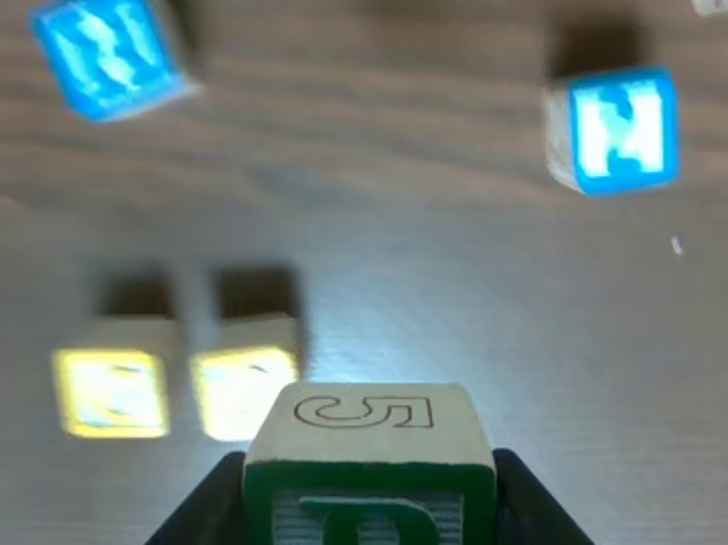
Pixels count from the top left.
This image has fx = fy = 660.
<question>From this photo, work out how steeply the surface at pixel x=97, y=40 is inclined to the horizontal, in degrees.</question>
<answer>0</answer>
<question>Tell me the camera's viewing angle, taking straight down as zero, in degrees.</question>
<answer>16</answer>
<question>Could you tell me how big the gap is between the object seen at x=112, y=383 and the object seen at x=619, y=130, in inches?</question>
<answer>5.3</answer>
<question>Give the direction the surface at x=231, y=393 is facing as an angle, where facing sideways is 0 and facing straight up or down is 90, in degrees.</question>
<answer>87</answer>
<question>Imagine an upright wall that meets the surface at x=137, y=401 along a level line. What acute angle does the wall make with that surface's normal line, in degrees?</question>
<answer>1</answer>
